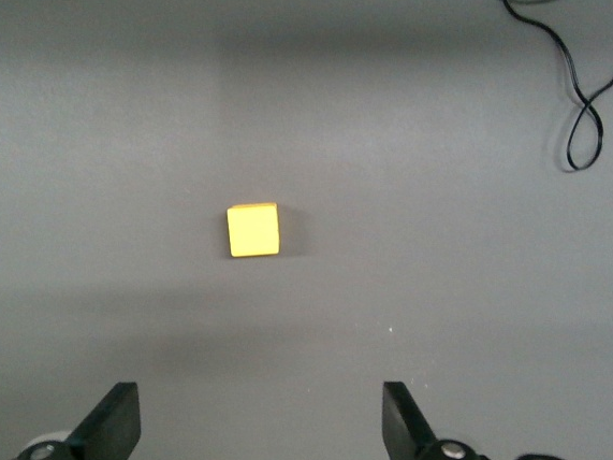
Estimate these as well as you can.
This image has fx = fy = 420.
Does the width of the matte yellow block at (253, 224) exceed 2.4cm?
yes
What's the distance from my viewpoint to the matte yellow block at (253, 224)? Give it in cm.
Maybe 42.5cm.
